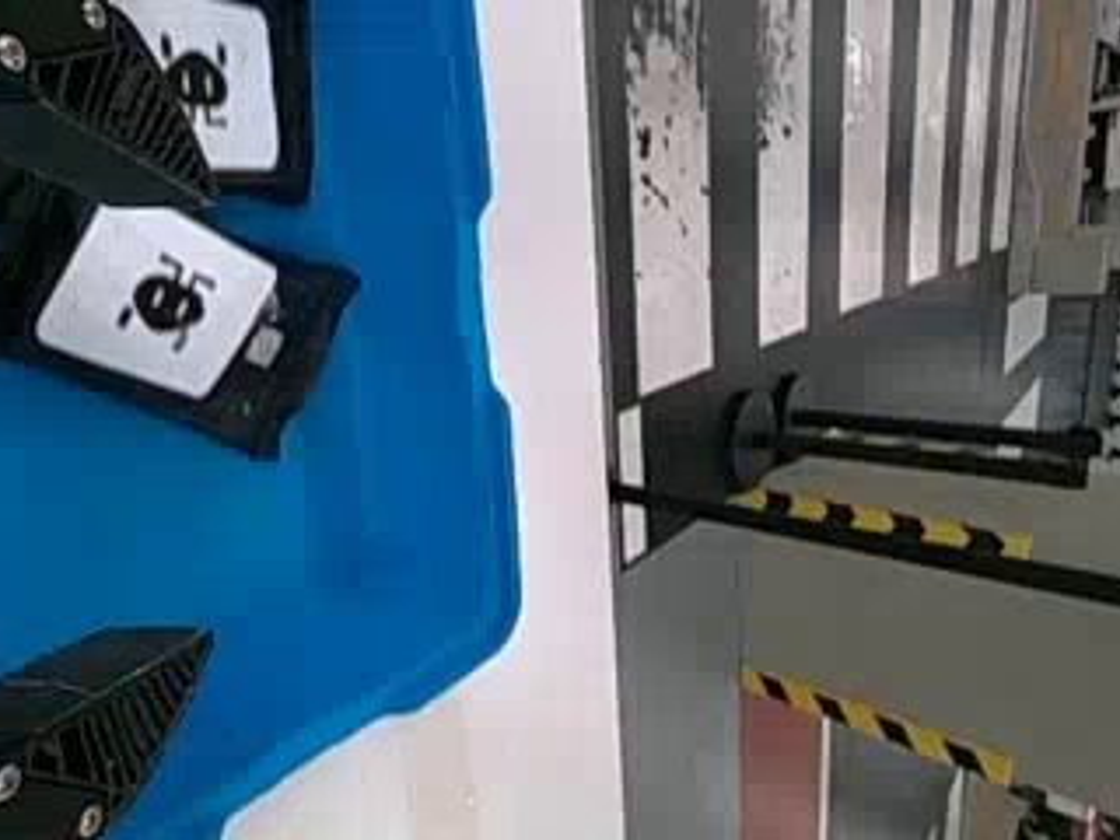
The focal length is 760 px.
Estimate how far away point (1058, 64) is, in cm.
585.1
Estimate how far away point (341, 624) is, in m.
0.35
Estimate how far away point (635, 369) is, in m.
1.97
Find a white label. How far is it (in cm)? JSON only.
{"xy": [162, 288], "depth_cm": 25.0}
